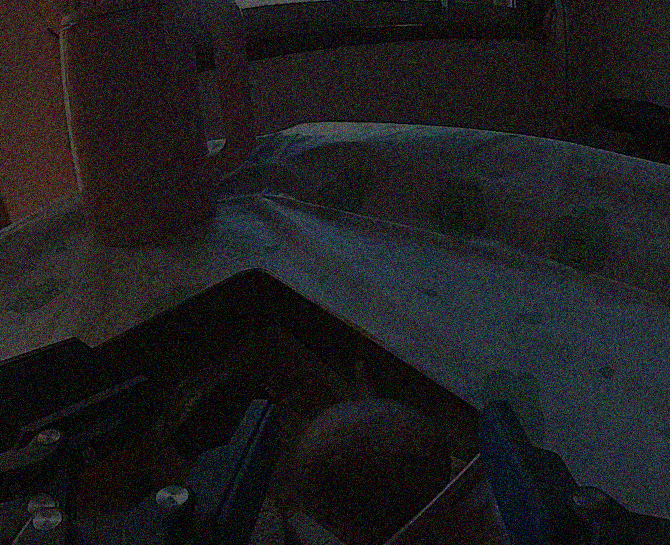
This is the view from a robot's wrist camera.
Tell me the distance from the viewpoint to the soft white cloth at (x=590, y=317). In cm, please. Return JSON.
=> {"value_cm": 22.5}
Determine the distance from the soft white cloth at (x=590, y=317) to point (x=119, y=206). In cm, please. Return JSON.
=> {"value_cm": 37.0}
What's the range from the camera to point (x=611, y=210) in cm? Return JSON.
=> {"value_cm": 26.3}
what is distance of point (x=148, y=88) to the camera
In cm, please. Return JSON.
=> {"value_cm": 31.8}
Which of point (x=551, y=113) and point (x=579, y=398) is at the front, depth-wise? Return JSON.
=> {"value": "point (x=579, y=398)"}
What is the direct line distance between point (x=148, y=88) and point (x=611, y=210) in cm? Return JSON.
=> {"value_cm": 36.3}
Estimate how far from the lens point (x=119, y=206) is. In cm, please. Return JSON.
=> {"value_cm": 35.5}
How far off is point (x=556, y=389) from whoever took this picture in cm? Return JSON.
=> {"value_cm": 18.5}
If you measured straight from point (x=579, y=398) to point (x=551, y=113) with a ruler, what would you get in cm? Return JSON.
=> {"value_cm": 219.4}
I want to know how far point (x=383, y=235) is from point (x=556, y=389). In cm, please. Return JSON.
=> {"value_cm": 17.0}
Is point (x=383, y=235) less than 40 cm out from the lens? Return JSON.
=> {"value": true}
